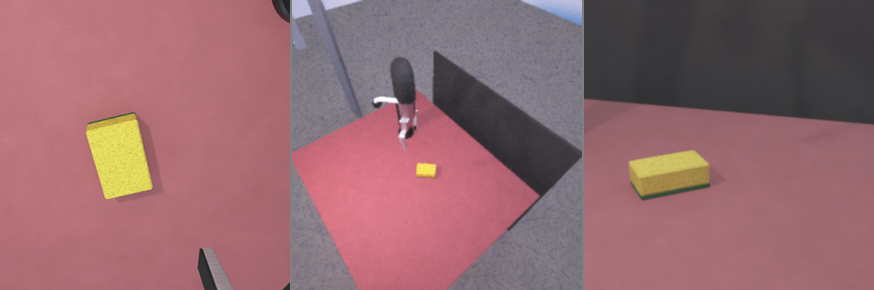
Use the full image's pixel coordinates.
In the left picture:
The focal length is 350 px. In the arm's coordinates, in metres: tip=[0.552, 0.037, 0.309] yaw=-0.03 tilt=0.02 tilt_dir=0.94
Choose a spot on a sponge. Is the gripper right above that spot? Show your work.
Sponge: at (119, 155)
Where the gripper would land: (103, 108)
Gap right in the image ~ 0.019 m
Gap up in the image ~ -0.049 m
Image right, in the arm's axes = (cos(yaw), sin(yaw)) = (cos(-0.03), sin(-0.03)) = (1.000, -0.030)
Image up, in the arm's axes = (-sin(yaw), cos(yaw)) = (0.030, 1.000)
Move = gap right * image right + gap up * image up = 0.019 * (1.000, -0.030) + (-0.049) * (0.030, 1.000) = (0.018, -0.050) m
New position = tip + move = (0.552, 0.037) + (0.018, -0.050) = (0.570, -0.013) m
Length of the move = sqrt(0.018**2 + (-0.050)**2) = 0.053 m
Lined up (within 0.02 m)? 0.053 >= 0.02, so no
